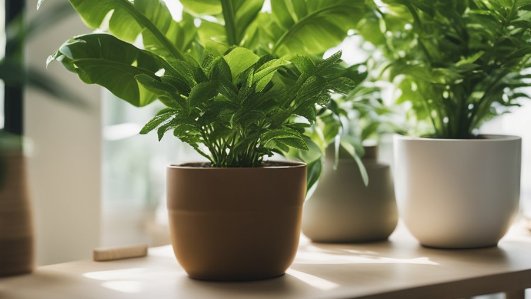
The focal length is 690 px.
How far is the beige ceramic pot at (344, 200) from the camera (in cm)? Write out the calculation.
Edge pixels: (365, 146), (365, 242)
True span ≈ 16.2 cm
Span in the image = 242 − 146 = 96 px
Depth = focal length × true span / span in the image = 690 × 16.2 / 96 = 116.4 cm
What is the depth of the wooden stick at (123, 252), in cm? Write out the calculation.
Edge pixels: (92, 255), (147, 250)
True span ≈ 8.4 cm
Span in the image = √((147 − 92)² + (255 − 250)²) = 55 px
Depth = focal length × true span / span in the image = 690 × 8.4 / 55 = 105.4 cm
